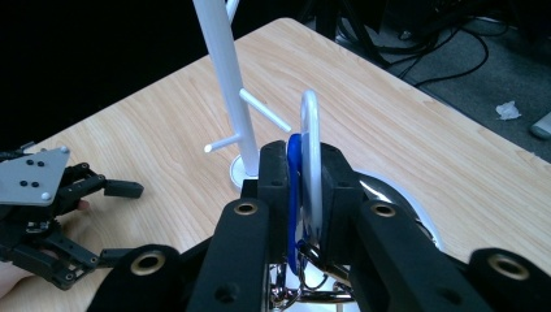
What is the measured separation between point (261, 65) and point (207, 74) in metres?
0.093

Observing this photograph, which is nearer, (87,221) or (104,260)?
(104,260)

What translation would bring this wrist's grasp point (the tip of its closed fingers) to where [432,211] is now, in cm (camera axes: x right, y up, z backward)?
(15.8, -5.2, -18.6)

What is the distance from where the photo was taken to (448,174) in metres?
0.321

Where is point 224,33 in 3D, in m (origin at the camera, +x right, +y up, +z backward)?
(-0.035, 0.085, -0.194)

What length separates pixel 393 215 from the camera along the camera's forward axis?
0.071 meters

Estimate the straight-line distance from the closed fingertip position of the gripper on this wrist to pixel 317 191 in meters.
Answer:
0.029

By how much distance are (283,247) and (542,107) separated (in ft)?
5.185

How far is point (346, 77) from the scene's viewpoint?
0.433m

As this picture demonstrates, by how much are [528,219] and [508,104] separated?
3.927 feet

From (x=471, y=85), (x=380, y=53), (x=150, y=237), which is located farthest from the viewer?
(x=380, y=53)

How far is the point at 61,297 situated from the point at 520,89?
167.8 cm

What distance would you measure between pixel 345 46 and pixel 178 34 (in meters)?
1.012

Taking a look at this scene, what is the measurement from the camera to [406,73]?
138.0 cm

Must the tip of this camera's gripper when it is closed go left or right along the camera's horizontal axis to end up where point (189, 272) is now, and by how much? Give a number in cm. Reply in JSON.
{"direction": "left", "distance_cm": 2.8}

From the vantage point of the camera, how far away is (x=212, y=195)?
33.8 centimetres

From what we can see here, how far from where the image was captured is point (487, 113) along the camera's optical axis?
3.894 feet

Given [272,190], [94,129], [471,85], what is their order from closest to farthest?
[272,190], [94,129], [471,85]

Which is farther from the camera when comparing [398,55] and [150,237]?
[398,55]

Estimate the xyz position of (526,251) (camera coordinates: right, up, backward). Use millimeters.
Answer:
(239, -91, -266)

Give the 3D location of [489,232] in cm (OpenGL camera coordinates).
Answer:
(21.4, -7.6, -28.0)

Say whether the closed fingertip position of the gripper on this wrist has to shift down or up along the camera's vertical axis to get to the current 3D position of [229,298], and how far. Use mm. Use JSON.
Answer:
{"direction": "down", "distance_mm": 19}

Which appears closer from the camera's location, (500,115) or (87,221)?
(87,221)

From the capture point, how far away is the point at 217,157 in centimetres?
37.0

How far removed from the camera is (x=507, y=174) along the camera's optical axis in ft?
1.028

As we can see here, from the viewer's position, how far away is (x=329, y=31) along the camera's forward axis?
1.458 metres

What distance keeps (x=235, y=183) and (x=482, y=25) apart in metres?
1.825
